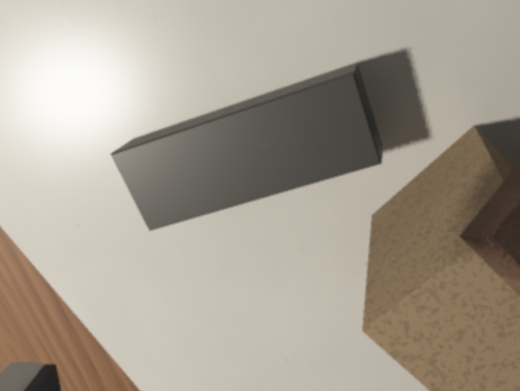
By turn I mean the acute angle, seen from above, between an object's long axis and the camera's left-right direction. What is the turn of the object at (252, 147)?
Roughly 22 degrees.
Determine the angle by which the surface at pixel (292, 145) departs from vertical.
Roughly 90 degrees.
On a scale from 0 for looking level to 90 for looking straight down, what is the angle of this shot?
Roughly 65 degrees.
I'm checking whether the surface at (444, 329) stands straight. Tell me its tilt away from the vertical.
Roughly 90 degrees.
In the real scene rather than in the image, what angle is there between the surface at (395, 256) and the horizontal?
Roughly 90 degrees.
